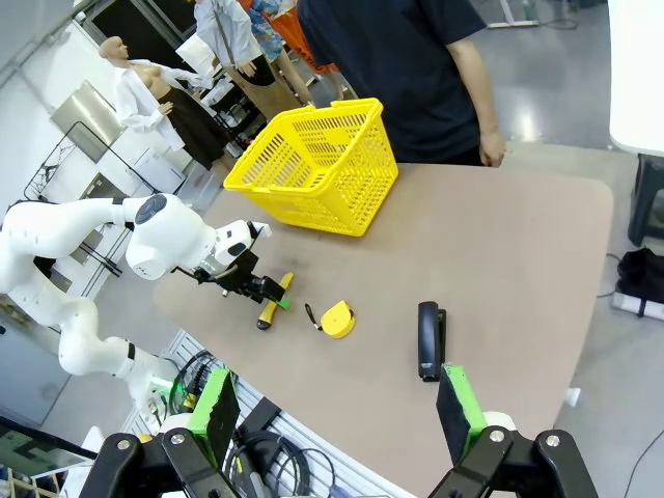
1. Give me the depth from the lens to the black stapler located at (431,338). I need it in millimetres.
525 mm
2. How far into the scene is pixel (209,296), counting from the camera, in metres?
0.975 m
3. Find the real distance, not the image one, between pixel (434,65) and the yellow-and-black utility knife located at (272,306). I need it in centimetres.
69.1 cm
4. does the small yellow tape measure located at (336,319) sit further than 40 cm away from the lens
Yes
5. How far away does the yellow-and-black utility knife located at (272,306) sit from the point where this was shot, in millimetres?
794 mm
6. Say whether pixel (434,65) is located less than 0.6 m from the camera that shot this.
No
